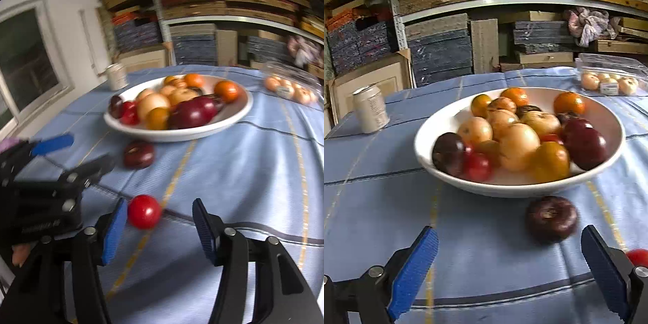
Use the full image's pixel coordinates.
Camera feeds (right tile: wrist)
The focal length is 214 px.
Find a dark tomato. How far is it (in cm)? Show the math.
Position in the image: (552, 218)
Opposite edges: (525, 219), (578, 219)
Size in pixels = 578 - 525 = 53 px
True size ≈ 4.2 cm
Depth = focal length * true size / size in pixels = 214 * 4.2 / 53 = 17.0 cm
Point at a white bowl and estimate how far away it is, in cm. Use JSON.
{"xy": [613, 129], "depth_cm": 23.3}
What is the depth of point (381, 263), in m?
0.15
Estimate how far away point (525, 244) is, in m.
0.16
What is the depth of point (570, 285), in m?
0.13
